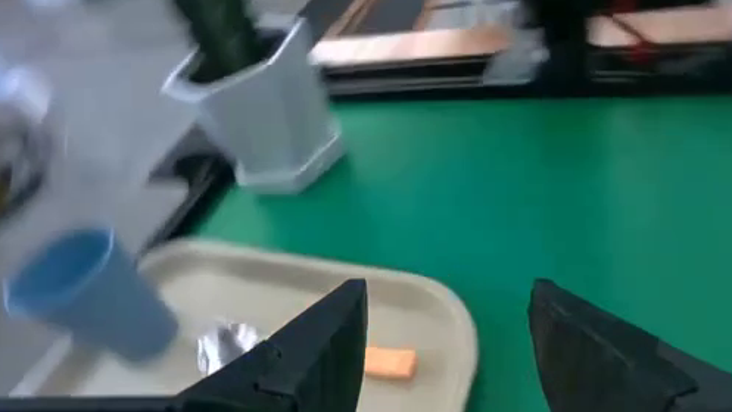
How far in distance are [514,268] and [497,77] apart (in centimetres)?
25.4

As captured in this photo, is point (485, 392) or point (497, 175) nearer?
point (485, 392)

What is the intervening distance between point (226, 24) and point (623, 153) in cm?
37.4

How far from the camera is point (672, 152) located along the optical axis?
38.8 centimetres

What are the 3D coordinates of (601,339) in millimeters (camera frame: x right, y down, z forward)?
(37, 21, 71)

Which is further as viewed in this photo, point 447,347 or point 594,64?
point 594,64

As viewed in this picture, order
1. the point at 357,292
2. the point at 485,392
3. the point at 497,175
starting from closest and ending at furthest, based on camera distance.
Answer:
1. the point at 357,292
2. the point at 485,392
3. the point at 497,175

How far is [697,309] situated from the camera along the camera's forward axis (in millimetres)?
289

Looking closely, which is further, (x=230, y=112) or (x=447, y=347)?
(x=230, y=112)

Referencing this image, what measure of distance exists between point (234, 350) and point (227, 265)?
3.78 inches

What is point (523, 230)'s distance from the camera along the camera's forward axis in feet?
1.26

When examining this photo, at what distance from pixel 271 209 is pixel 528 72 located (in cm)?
31.1

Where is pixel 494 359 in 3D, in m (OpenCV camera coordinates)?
(0.087, 0.104, 0.315)

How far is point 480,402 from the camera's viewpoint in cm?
29.9

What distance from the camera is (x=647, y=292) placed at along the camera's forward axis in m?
0.31

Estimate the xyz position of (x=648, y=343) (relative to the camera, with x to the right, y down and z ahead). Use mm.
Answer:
(44, 21, 69)

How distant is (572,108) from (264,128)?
1.026ft

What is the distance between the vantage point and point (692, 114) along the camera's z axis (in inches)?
16.23

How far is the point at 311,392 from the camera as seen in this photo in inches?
2.52

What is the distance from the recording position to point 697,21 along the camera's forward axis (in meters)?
0.49

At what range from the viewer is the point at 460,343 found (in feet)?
1.05

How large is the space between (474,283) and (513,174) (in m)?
0.12

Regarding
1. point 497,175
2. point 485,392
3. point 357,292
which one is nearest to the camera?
point 357,292
